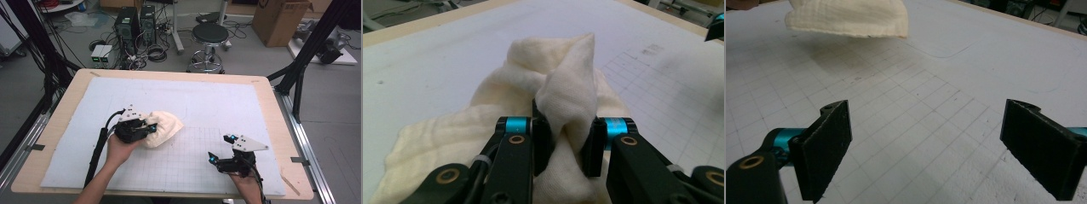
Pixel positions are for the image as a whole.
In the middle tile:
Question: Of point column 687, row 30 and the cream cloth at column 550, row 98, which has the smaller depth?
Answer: the cream cloth at column 550, row 98

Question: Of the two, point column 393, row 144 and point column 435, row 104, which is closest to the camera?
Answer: point column 393, row 144

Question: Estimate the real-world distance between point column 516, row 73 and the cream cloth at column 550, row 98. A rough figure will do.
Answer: 5 cm

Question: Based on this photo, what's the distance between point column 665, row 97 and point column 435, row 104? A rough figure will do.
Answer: 31 cm

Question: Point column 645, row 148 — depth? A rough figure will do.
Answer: 7 cm

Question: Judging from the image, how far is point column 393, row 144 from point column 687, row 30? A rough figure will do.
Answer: 56 cm

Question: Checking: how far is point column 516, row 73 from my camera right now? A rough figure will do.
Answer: 12 cm

